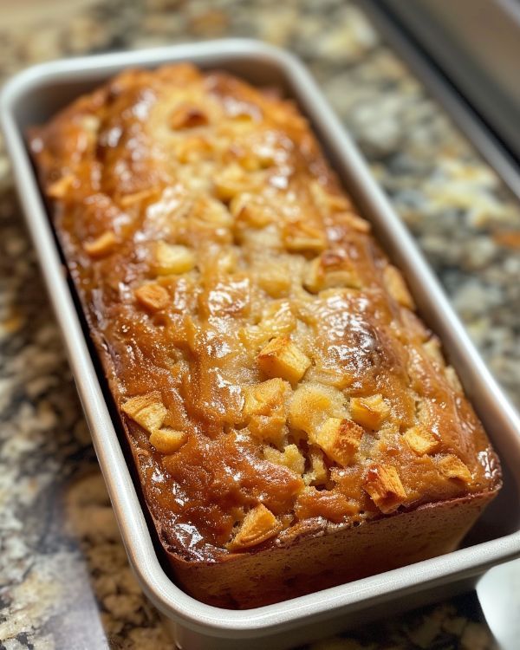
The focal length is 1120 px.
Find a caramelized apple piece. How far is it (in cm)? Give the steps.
Location: (255, 529)
Edges: (229, 549), (273, 515)
Apparent span = √((273 − 229)² + (549 − 515)²) = 56 px
Physical span ≈ 1.6 cm
Depth = focal length × physical span / apparent span = 1120 × 1.6 / 56 = 32.0 cm
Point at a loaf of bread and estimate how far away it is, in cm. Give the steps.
Location: (255, 341)
Edges: (116, 77), (376, 571)
Apparent span = √((376 − 116)² + (571 − 77)²) = 558 px
Physical span ≈ 17.9 cm
Depth = focal length × physical span / apparent span = 1120 × 17.9 / 558 = 35.9 cm
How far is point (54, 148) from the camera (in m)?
0.439
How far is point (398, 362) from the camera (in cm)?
35.8
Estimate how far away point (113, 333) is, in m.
0.368
